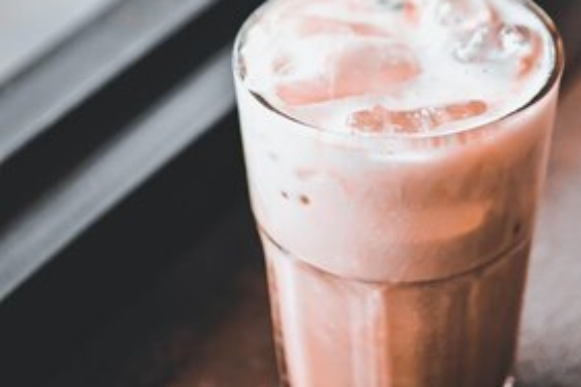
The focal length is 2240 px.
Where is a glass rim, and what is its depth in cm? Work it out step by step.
Location: (402, 137)
Edge pixels: (232, 67), (563, 54)
Size in pixels = √((563 - 232)² + (67 - 54)²) = 331 px
Real size ≈ 8.2 cm
Distance = focal length · real size / size in pixels = 2240 · 8.2 / 331 = 55.5 cm
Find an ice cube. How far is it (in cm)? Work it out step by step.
Location: (350, 71)
Edge pixels: (278, 92), (414, 56)
Size in pixels = √((414 - 278)² + (92 - 56)²) = 141 px
Real size ≈ 3.6 cm
Distance = focal length · real size / size in pixels = 2240 · 3.6 / 141 = 57.2 cm
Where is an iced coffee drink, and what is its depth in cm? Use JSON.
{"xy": [395, 199], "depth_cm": 56.1}
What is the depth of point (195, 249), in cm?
71.6
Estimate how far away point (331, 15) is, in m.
0.60
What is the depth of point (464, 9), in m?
0.60
